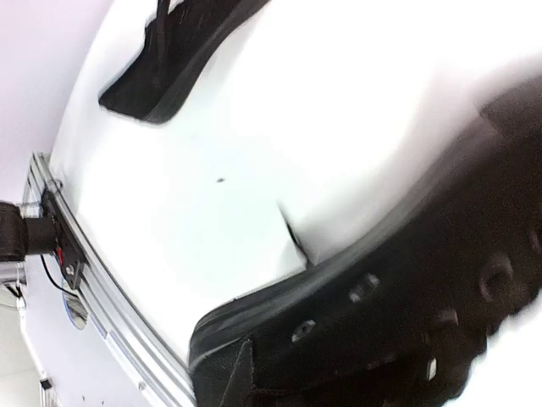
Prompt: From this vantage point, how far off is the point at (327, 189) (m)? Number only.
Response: 0.21

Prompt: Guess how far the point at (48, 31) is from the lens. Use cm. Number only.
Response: 34

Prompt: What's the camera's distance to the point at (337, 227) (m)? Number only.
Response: 0.20

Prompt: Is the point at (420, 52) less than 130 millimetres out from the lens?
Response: Nope.

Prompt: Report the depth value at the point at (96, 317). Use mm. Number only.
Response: 341

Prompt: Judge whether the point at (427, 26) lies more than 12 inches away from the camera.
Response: Nope.

